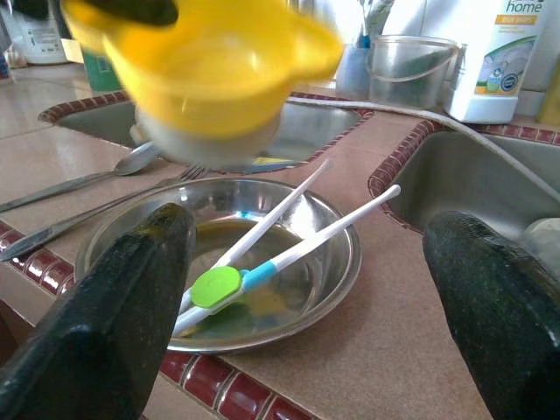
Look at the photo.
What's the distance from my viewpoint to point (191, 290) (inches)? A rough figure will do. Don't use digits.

Seven inches

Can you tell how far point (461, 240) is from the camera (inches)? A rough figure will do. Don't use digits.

Three inches

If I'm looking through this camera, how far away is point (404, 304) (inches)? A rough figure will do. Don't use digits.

Seven inches

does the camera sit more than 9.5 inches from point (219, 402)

No

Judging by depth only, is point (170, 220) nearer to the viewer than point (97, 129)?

Yes

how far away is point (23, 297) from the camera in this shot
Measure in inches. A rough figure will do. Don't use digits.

Nine inches

